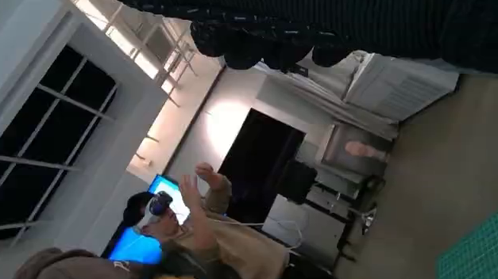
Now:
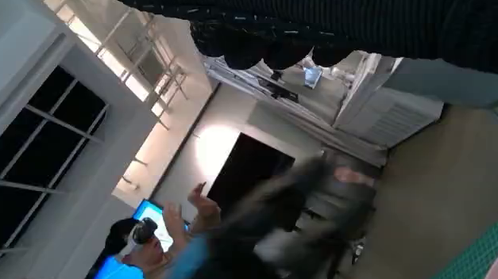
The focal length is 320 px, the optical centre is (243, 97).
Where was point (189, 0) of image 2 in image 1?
on the gripper
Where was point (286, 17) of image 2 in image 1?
on the gripper
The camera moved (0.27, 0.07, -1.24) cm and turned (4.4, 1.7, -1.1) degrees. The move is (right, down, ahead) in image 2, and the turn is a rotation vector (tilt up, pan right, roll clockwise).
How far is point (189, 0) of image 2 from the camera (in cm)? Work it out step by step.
In image 1: it moves with the camera, so can't triangulate
Estimated depth ≈ 7.9 cm
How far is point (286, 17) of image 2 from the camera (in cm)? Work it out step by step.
In image 1: it moves with the camera, so can't triangulate
Estimated depth ≈ 7.1 cm
